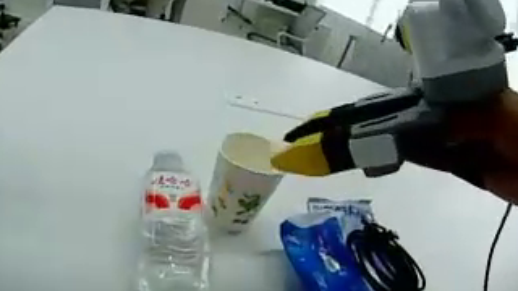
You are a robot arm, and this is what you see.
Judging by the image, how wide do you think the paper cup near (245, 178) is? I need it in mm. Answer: Something like 56 mm.
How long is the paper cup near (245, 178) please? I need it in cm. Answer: It's 10.0 cm long.
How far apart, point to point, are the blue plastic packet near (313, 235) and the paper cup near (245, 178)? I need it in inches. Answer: Approximately 3.9 in.
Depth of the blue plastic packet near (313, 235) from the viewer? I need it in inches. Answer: Estimated at 13.2 in.
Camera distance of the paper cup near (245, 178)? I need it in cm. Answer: The paper cup near (245, 178) sits about 29.5 cm away.
